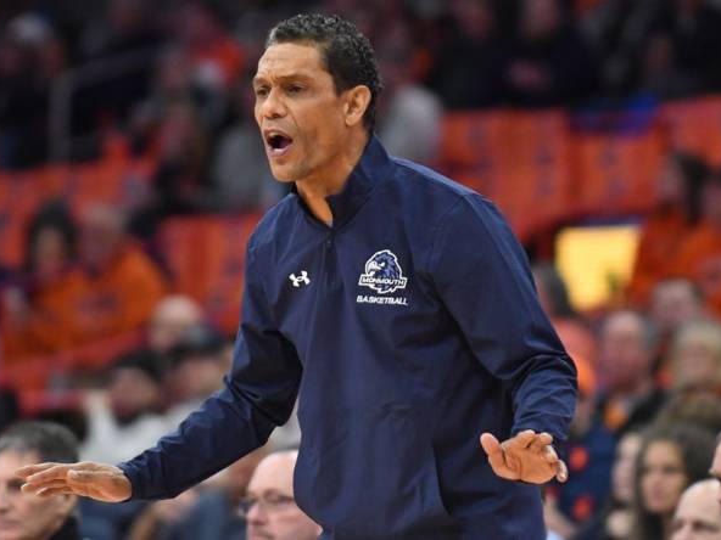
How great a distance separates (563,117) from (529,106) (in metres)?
0.67

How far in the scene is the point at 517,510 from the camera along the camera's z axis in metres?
8.68

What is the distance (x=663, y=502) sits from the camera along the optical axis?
13.8 m

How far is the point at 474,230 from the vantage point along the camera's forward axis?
28.4 ft

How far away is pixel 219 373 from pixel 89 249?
461 cm

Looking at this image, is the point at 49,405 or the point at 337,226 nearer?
the point at 337,226

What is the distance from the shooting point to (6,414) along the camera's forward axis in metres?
19.6

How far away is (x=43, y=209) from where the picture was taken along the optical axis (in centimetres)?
2444

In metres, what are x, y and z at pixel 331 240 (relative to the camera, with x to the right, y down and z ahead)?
(-0.07, -0.07, 8.98)

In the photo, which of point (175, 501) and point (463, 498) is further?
point (175, 501)

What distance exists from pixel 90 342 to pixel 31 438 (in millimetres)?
11575

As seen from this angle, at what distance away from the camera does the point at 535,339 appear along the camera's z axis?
8.50 m

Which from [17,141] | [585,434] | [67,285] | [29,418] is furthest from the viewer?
[17,141]

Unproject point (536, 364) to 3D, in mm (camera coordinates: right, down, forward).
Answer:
(386, 207, 8433)

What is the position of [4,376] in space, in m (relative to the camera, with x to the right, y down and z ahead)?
(-2.19, 0.66, 23.64)

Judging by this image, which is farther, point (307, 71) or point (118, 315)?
point (118, 315)

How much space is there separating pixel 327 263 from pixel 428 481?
0.66 meters

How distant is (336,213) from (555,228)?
15.0m

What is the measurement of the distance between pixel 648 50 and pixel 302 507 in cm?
1588

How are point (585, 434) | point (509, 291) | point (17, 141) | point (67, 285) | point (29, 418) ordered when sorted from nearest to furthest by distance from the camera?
point (509, 291)
point (585, 434)
point (29, 418)
point (67, 285)
point (17, 141)

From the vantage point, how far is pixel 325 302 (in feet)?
29.3

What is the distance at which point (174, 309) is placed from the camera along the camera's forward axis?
2143 centimetres

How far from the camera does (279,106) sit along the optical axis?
8.81 m
